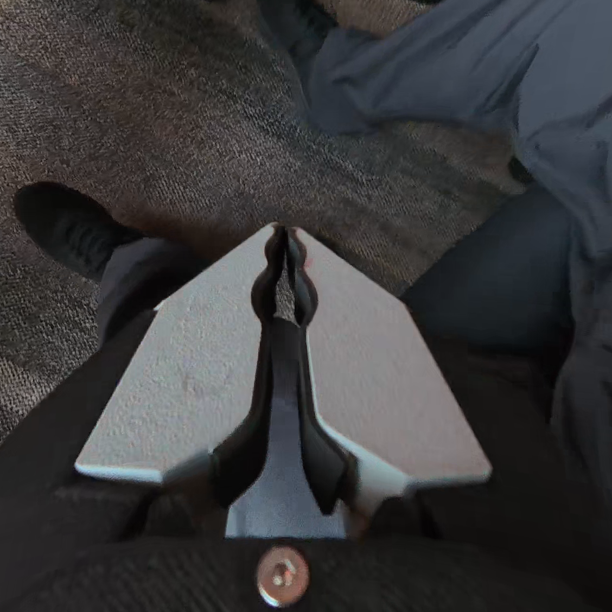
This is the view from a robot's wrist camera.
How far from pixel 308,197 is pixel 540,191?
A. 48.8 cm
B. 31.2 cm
A
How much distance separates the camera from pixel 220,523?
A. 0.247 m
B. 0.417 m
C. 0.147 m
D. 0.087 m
D
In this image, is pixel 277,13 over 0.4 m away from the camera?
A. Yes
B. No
A
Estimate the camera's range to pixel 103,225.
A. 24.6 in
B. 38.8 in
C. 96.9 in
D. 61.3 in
A
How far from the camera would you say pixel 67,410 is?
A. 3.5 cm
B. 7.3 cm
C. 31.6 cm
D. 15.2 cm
B
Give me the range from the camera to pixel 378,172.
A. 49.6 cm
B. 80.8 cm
B
